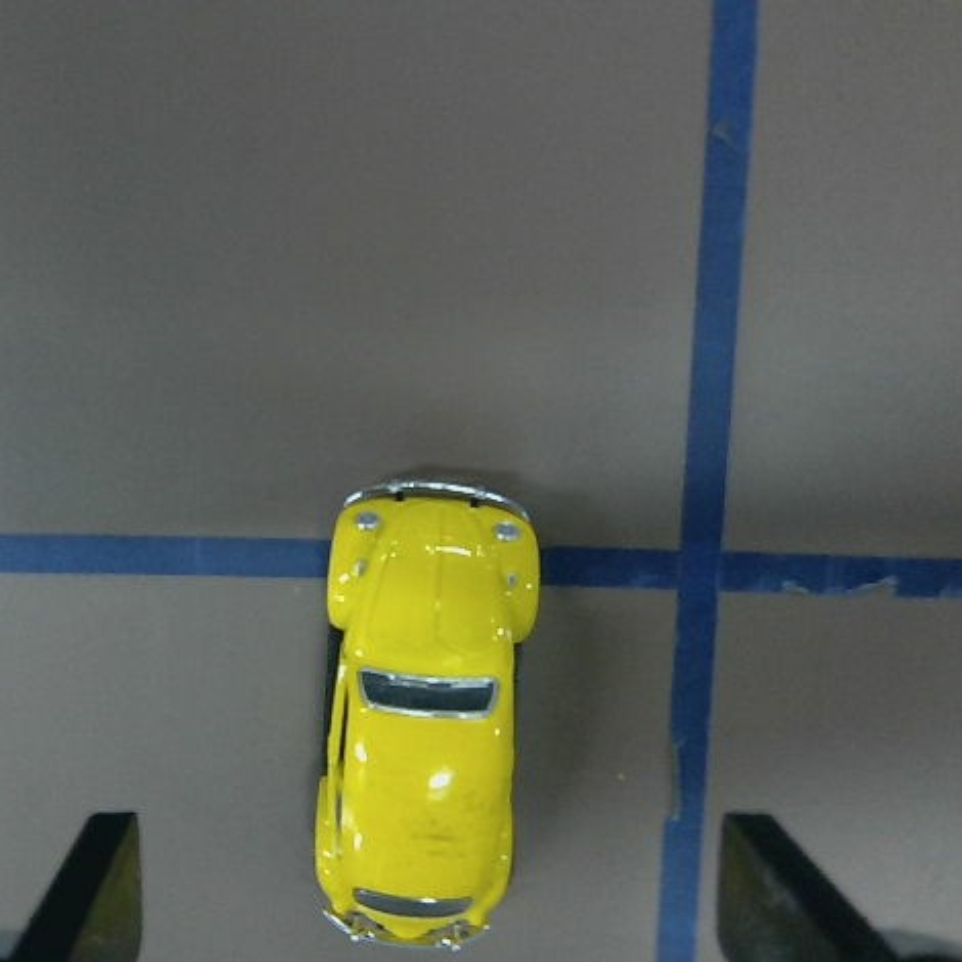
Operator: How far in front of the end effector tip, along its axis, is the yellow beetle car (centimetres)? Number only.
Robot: 3.8
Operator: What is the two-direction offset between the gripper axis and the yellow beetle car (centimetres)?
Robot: right by 0.5; up by 3.4
